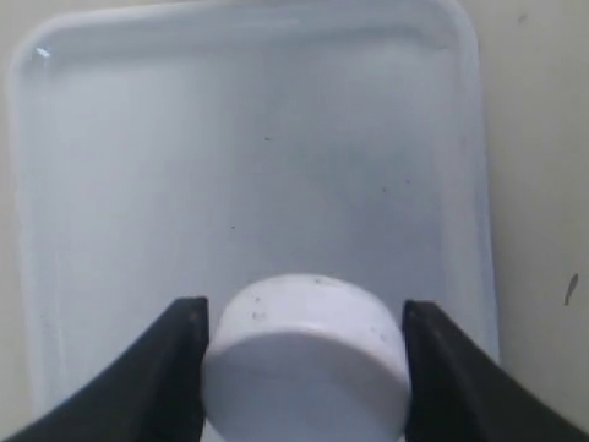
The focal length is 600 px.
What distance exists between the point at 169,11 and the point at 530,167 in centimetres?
16.0

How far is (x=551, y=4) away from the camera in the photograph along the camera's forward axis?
237 millimetres

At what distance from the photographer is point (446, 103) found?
0.242 meters

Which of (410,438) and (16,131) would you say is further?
(16,131)

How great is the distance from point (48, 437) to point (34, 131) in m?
0.204

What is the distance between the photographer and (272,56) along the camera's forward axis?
9.65 inches

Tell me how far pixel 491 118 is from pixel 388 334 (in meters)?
0.162

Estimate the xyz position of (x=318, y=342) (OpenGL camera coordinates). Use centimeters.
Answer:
(0.4, -2.0, -10.0)

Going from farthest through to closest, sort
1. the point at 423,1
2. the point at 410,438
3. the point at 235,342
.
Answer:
the point at 423,1 → the point at 235,342 → the point at 410,438

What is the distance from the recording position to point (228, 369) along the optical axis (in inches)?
4.09

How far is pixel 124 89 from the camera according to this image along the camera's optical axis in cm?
25.0

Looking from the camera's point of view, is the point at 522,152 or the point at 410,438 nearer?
the point at 410,438

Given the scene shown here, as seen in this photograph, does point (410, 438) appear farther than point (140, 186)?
No

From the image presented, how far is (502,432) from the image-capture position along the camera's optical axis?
0.076 meters

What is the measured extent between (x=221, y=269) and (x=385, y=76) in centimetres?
10.5

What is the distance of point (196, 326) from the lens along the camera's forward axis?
11.0 centimetres

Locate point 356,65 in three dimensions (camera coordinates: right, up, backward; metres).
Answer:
(0.026, 0.064, -0.243)

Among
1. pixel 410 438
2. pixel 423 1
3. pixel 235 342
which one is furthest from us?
pixel 423 1

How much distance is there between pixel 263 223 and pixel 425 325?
15.0 centimetres

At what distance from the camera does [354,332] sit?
0.332ft

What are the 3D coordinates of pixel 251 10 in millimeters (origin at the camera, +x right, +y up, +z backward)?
(-17, 85, -240)

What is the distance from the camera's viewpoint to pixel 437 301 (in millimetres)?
253

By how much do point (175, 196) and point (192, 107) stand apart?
0.125ft
